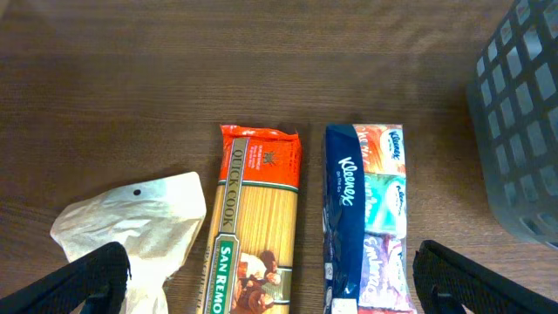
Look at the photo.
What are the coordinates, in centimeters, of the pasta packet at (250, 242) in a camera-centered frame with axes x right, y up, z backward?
[-2.6, -7.9, -26.4]

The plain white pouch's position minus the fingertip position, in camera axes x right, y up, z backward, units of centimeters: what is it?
[-13.5, -2.5, -19.4]

